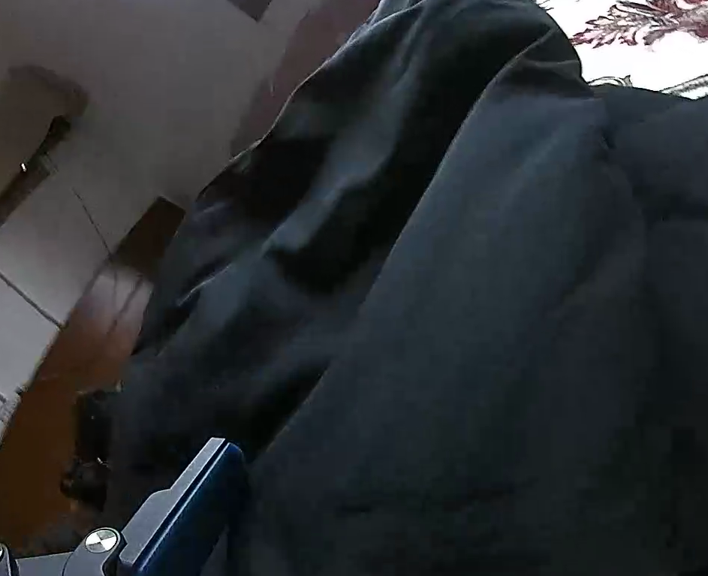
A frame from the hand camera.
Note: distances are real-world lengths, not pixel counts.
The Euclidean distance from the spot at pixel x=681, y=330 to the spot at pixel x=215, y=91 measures 1.6m.
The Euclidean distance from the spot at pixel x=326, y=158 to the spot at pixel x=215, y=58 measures 1.4m.
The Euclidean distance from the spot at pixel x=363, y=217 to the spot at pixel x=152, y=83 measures 1.7m.
